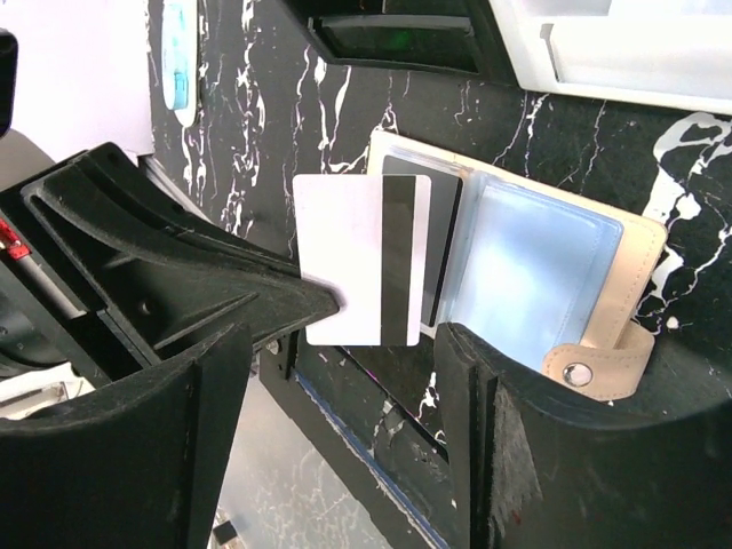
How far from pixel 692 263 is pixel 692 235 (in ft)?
0.034

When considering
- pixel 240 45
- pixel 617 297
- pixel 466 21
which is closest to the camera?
pixel 466 21

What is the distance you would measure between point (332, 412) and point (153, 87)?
443 millimetres

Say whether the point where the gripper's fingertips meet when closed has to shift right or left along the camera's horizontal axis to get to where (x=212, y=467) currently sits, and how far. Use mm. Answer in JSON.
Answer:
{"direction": "left", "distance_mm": 30}

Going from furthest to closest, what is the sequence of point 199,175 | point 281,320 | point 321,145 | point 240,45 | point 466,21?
point 199,175 > point 240,45 > point 321,145 > point 281,320 > point 466,21

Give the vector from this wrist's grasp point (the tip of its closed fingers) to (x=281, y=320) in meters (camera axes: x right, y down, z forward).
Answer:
(-0.030, 0.002, 0.051)

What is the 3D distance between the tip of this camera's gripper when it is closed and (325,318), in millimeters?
53

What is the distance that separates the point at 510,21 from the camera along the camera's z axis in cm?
13.6

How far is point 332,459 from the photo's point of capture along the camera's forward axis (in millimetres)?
394

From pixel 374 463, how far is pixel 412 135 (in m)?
0.244

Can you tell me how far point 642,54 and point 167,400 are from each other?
143 millimetres

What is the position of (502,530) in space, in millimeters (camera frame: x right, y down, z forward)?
(25, 46, 82)

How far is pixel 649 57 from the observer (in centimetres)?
11.8

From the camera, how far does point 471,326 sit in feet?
0.752

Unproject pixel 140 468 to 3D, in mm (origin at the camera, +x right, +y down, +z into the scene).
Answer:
(-38, 31, 74)

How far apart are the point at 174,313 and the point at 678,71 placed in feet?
0.639

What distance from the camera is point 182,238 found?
191 mm

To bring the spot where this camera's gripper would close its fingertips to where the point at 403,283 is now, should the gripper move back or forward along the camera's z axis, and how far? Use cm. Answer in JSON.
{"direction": "forward", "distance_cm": 4.8}

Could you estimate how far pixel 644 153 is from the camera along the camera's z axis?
16.2cm

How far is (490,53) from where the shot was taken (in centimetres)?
15.4

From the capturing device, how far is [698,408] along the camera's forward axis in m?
0.166

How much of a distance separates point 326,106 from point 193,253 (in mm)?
159

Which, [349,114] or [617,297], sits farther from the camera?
[349,114]

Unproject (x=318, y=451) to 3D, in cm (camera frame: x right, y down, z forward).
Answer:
(-4.4, 15.8, 41.1)

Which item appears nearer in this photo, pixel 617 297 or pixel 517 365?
pixel 517 365

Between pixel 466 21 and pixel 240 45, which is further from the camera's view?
pixel 240 45

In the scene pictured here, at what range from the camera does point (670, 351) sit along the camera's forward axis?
0.556 feet
